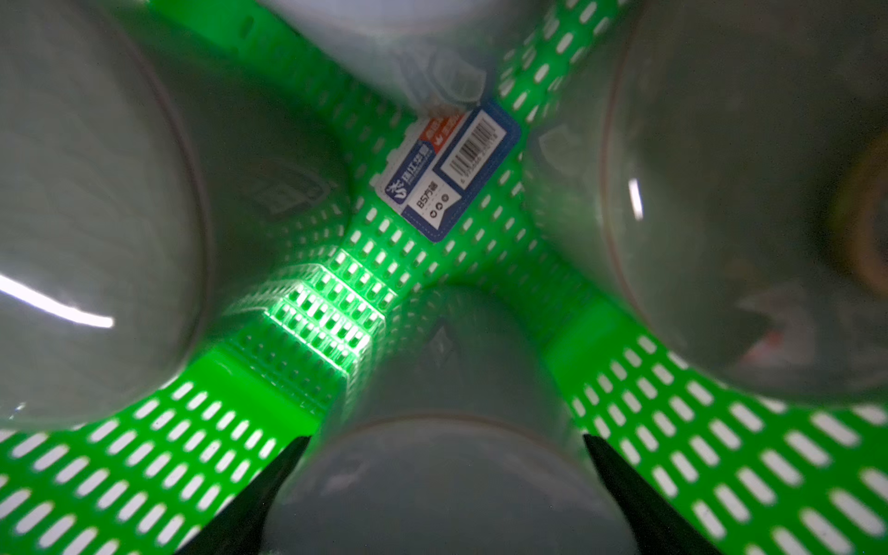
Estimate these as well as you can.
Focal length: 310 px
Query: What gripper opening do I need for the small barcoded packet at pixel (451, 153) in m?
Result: 0.035 metres
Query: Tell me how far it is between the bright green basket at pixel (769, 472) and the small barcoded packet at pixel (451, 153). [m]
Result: 0.129 metres
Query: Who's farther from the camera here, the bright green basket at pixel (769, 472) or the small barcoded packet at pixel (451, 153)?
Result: the small barcoded packet
